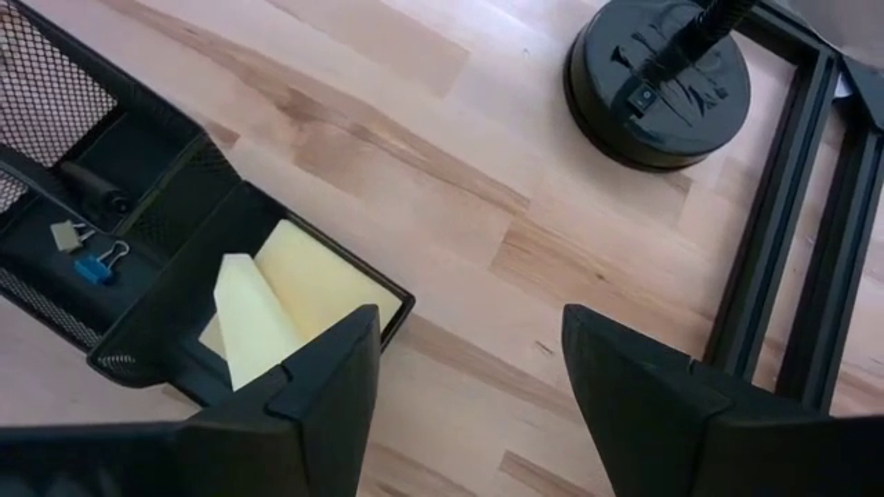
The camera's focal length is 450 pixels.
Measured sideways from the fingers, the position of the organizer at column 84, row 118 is 21.7 cm left.
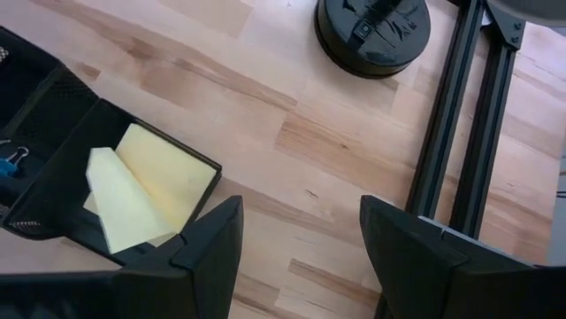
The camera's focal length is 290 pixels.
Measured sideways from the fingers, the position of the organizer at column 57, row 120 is 15.2 cm left.
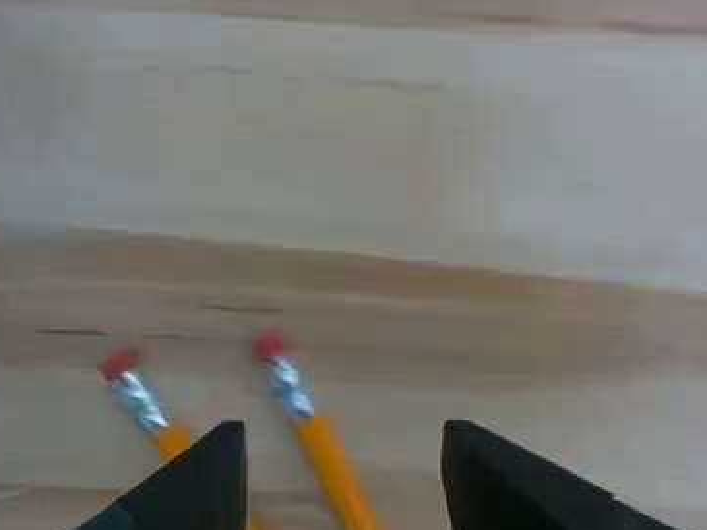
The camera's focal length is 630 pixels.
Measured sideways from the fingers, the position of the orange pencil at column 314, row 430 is 0.4 cm left.
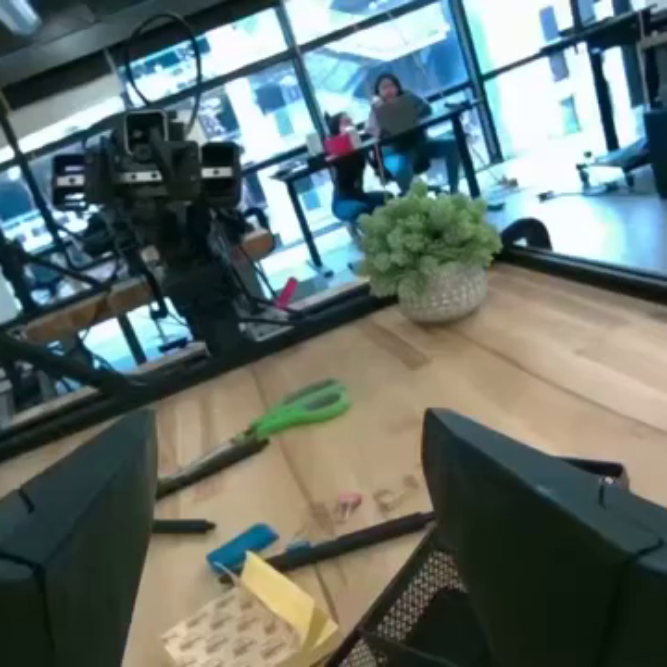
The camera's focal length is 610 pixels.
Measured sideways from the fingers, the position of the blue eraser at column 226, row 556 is 2.4 cm left.
